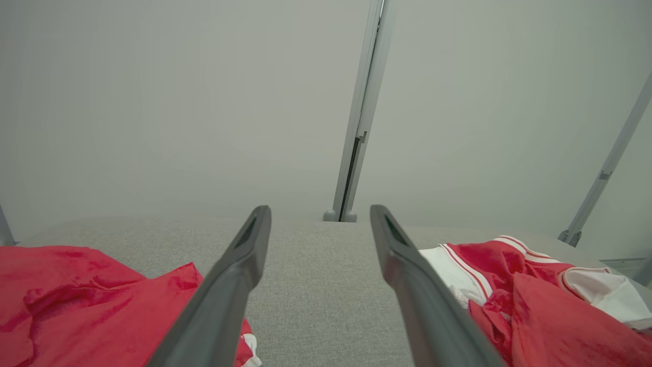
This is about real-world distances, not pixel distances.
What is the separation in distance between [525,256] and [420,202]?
49.4cm

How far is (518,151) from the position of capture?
0.813 m

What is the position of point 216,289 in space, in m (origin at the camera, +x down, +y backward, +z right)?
(0.026, -0.067, -0.030)

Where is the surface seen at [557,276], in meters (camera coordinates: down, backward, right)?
(0.114, -0.329, 0.319)

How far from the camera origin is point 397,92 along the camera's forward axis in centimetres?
69.5

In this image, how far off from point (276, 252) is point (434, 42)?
2.239 ft

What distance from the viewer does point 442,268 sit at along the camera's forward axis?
0.355 metres

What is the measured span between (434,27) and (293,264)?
703mm

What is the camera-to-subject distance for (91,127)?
582 millimetres

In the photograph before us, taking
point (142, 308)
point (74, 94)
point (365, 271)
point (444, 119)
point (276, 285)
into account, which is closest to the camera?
point (142, 308)

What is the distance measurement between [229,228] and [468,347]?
397mm

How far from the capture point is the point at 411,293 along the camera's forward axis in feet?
0.224

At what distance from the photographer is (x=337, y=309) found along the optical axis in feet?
0.884

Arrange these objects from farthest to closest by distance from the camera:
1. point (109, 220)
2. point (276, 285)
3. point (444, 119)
point (444, 119), point (109, 220), point (276, 285)

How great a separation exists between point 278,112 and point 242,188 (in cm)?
24.0

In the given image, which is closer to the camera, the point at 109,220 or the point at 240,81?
the point at 109,220

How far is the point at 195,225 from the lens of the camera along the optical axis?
398 millimetres

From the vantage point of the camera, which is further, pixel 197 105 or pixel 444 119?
pixel 444 119

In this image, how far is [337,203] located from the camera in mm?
801

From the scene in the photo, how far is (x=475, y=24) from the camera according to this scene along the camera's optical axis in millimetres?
650

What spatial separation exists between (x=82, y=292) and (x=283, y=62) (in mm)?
593

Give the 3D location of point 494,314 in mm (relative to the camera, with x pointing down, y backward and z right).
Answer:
(134, -269, 186)

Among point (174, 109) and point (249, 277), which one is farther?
point (174, 109)
